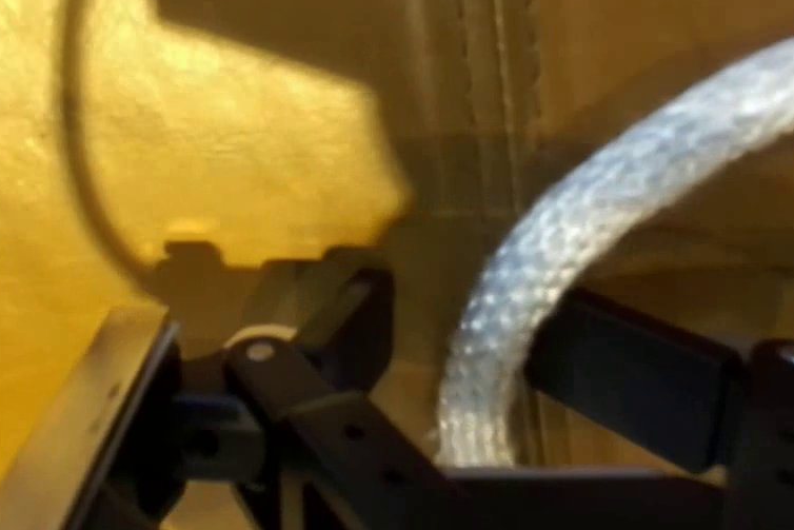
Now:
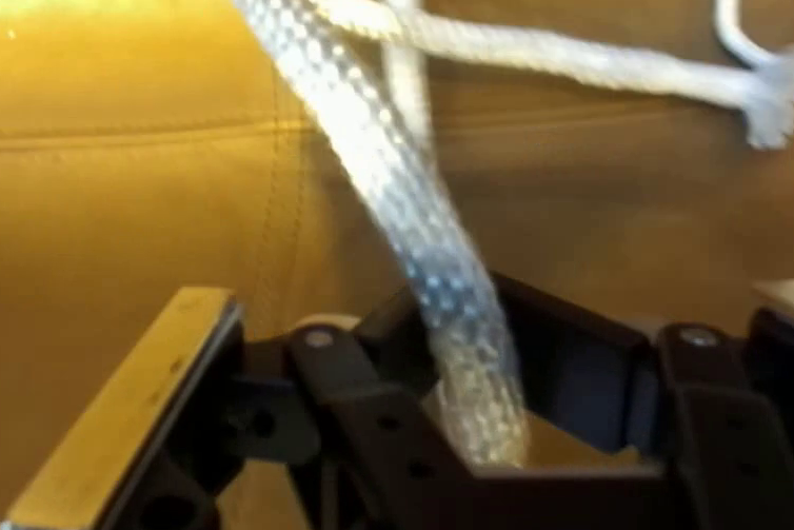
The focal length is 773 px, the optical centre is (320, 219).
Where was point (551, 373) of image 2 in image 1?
on the gripper
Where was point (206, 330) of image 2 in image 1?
moved
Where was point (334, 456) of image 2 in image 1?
on the gripper
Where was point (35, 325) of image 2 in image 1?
out of view
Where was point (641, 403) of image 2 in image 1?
on the gripper
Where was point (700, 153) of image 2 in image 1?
out of view
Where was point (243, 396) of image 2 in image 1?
on the gripper
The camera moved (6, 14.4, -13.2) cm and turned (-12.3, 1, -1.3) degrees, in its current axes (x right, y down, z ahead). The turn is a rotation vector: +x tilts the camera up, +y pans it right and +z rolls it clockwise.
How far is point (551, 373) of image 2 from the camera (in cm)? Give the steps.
Same point in image 1: it moves with the camera, so can't triangulate
Depth by eye ~ 12.1 cm
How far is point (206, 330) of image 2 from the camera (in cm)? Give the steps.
Same point in image 1: it moved, so can't triangulate
Depth by eye ~ 12.2 cm
